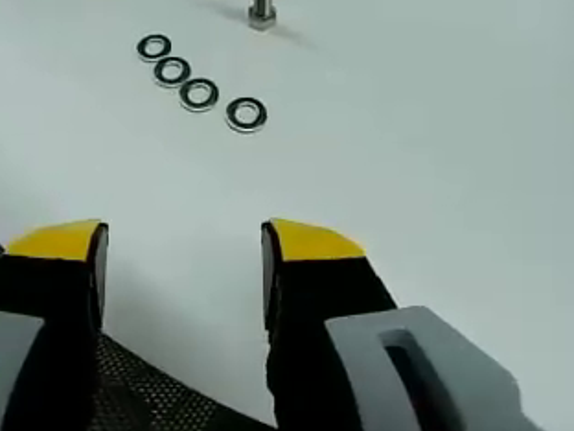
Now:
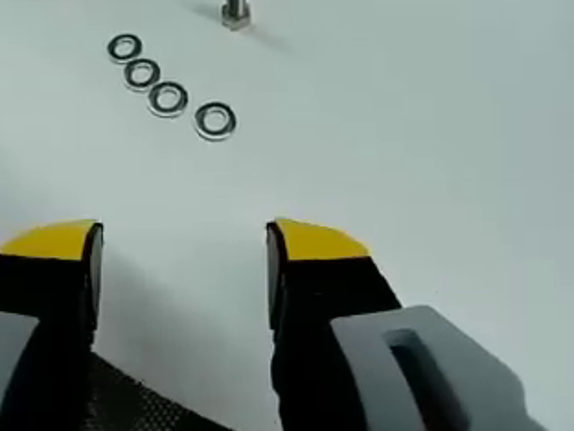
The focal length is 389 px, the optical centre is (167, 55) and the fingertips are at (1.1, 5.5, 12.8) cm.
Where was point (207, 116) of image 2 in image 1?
[238, 110]
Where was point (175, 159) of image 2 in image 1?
[201, 152]
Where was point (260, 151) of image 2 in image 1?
[288, 144]
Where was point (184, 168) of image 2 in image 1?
[209, 162]
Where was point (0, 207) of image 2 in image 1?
[21, 200]
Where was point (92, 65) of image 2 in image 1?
[119, 65]
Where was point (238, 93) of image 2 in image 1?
[267, 88]
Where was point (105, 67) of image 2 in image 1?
[134, 65]
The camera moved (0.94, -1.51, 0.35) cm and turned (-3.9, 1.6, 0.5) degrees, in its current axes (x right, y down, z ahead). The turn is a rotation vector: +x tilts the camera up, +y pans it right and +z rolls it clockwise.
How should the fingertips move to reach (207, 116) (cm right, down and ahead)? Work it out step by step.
Match in image 1: (238, 110)
Lens distortion: small
Without the rotation = (238, 110) rotated by (3.9, -1.6, -0.5) degrees = (227, 82)
Parallax in y = 82 - 116 = -34 px
Pixels from centre = 82 - 55 = 27 px
Depth = (focal length * move down - pixels from centre * move ahead) / parallax = (389 * (-1.51) - 27 * 0.35) / (-34) = (-587.39 - 9.45) / (-34) = -596.84 / (-34) = 17.6 cm
Right of the camera = (x - centre x) * depth / focal length = (207 - 167) * 17.6 / 389 = 1.8 cm
Down from the camera = (y - centre y) * depth / focal length = (116 - 55) * 17.6 / 389 = 2.8 cm
From the fingertips = (right, down, depth) - fingertips = (1.8, 2.8, 17.6) - (1.1, 5.5, 12.8) = (0.7, -2.7, 4.8) cm
Is that point where the fingertips would close? no
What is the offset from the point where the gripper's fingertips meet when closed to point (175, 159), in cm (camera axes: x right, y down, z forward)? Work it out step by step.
Match in image 1: (201, 152)
Lens distortion: small
Without the rotation = (201, 152) rotated by (3.9, -1.6, -0.5) degrees = (190, 124)
Parallax in y = 124 - 159 = -35 px
Pixels from centre = 124 - 55 = 69 px
Depth = (focal length * move down - pixels from centre * move ahead) / parallax = (389 * (-1.51) - 69 * 0.35) / (-35) = (-587.39 - 24.15) / (-35) = -611.54 / (-35) = 17.5 cm
Right of the camera = (x - centre x) * depth / focal length = (175 - 167) * 17.5 / 389 = 0.4 cm
Down from the camera = (y - centre y) * depth / focal length = (159 - 55) * 17.5 / 389 = 4.7 cm
From the fingertips = (right, down, depth) - fingertips = (0.4, 4.7, 17.5) - (1.1, 5.5, 12.8) = (-0.7, -0.8, 4.7) cm
Is that point where the fingertips would close? no
